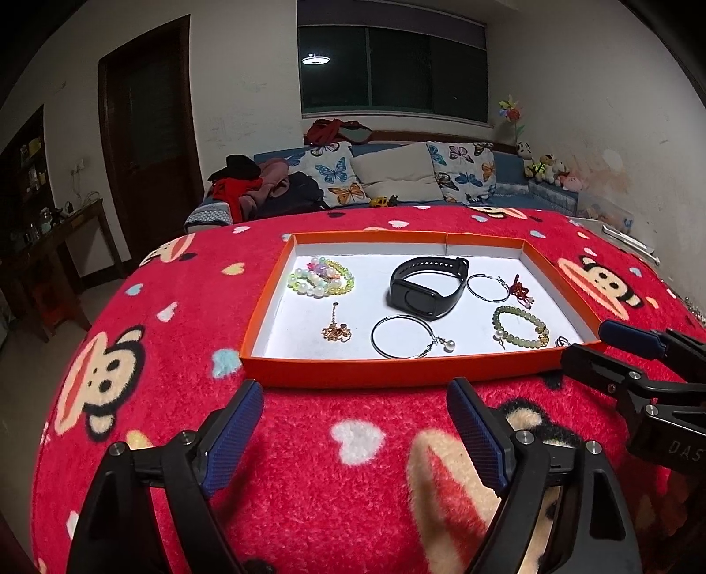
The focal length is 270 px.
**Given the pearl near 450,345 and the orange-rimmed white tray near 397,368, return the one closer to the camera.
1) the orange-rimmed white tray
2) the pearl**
1

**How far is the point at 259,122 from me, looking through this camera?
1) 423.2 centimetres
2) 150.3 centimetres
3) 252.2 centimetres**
2

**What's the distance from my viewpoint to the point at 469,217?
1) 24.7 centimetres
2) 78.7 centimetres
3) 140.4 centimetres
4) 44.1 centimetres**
4

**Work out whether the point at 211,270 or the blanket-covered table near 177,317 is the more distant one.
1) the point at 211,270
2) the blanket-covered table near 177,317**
1

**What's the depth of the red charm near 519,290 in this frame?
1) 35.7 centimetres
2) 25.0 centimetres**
2

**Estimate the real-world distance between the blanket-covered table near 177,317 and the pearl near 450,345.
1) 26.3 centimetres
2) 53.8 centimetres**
1

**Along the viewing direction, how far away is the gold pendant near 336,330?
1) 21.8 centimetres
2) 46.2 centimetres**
1

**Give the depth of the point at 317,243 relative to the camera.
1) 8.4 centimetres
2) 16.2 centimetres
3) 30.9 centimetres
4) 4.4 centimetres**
3

